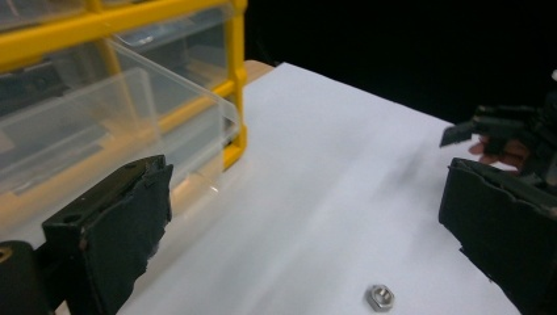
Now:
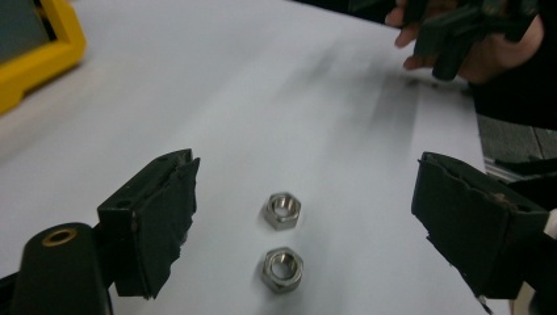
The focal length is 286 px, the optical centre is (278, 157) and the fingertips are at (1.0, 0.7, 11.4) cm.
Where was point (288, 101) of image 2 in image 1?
[383, 202]
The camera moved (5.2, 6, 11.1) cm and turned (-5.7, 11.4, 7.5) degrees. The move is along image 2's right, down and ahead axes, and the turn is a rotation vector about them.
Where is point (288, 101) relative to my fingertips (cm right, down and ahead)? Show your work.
Same point in image 1: (383, 202)
Lens distortion: small
Corrected for the turn = (383, 202) rotated by (5.7, -11.4, -7.5) degrees = (324, 162)
Shift in y = 162 - 101 = 61 px
Pixels from centre = 162 - 157 = 5 px
Depth = (focal length · move down - pixels from centre · move ahead) / shift = (286 · 6 - 5 · 11.1) / 61 = (1716 - 55.5) / 61 = 1660.5 / 61 = 27.2 cm
Right of the camera = (x - centre x) · depth / focal length = (288 - 278) · 27.2 / 286 = 1.0 cm
Down from the camera = (y - centre y) · depth / focal length = (101 - 157) · 27.2 / 286 = -5.3 cm
From the fingertips = (right, down, depth) - fingertips = (1.0, -5.3, 27.2) - (1.0, 0.7, 11.4) = (0.0, -6.0, 15.8) cm
Between the fingers? no
